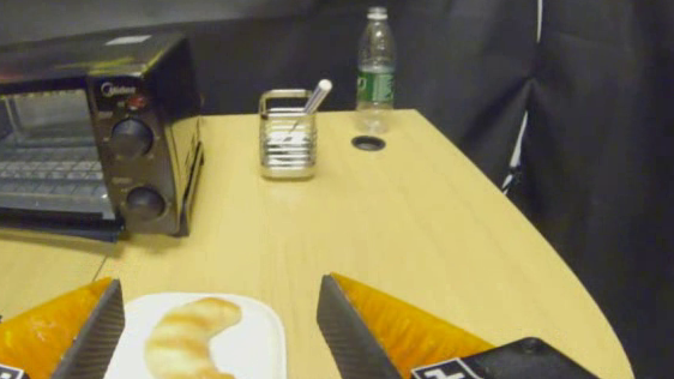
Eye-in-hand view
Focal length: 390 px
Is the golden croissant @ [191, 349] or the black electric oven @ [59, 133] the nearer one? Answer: golden croissant
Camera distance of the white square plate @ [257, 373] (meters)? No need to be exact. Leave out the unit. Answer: 0.24
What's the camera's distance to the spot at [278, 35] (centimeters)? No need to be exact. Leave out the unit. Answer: 72
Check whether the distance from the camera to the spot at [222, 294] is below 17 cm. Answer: No.
